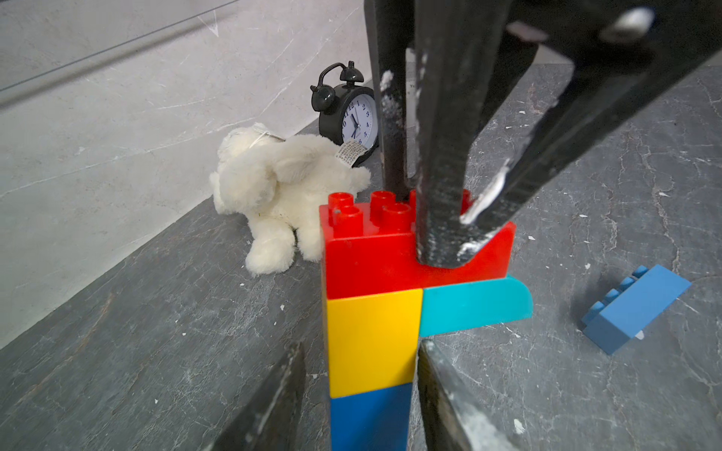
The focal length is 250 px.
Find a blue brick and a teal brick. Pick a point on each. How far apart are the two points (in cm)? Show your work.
Blue brick: pixel (371, 418), depth ≈ 9.0 cm
Teal brick: pixel (472, 307), depth ≈ 8.5 cm
Offset in the image plane ≈ 5.2 cm
Depth offset = 9.0 - 8.5 = 0.5 cm
Straight-line distance = √(offset in the image plane² + depth offset²) = √(5.2² + 0.5²) = 5.2 cm
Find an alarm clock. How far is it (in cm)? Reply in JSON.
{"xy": [348, 113], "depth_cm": 36.4}
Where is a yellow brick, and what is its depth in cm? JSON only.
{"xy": [371, 339], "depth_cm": 8.0}
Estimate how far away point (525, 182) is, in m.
0.064
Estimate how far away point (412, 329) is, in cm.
8.2
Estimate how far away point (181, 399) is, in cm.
23.3
